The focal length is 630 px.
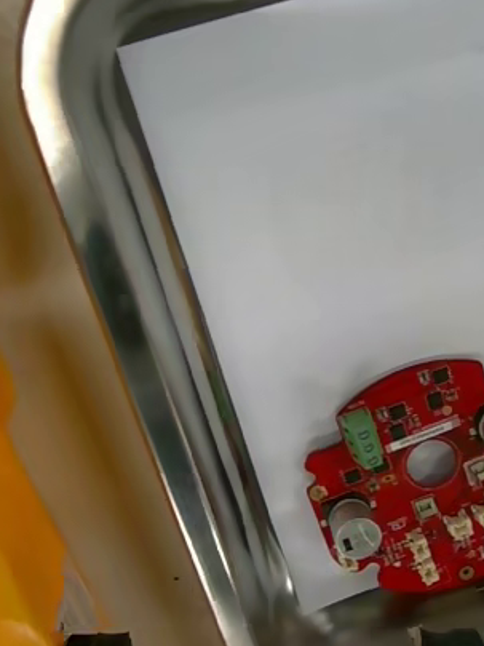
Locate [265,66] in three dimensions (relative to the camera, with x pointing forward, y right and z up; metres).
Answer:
(0.178, 0.007, 0.071)

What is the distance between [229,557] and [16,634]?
69mm

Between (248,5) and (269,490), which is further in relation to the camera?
(269,490)

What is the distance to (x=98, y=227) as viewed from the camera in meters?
0.161

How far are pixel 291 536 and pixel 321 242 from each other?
0.112m

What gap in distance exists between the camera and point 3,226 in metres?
0.190

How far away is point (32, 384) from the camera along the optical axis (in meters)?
0.208

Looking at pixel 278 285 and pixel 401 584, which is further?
pixel 401 584

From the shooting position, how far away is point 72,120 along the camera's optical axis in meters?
0.153

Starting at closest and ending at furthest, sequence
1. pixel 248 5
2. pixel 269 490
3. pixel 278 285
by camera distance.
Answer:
1. pixel 248 5
2. pixel 278 285
3. pixel 269 490

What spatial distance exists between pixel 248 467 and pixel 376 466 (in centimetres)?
4.5

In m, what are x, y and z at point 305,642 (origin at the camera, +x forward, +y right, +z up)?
(0.233, 0.024, -0.122)

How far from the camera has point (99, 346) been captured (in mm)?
206

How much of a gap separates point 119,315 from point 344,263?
7.4cm

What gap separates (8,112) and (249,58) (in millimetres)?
69

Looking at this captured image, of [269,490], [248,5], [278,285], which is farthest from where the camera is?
[269,490]

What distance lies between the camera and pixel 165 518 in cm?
23.1

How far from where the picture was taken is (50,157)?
154mm

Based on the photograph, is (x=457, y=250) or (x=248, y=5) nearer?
(x=248, y=5)

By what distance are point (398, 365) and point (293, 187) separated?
71mm

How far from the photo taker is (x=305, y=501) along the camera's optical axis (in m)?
0.228

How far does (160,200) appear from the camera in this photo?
18.5cm

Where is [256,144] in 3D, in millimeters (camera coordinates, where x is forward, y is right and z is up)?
(184, 4, 51)
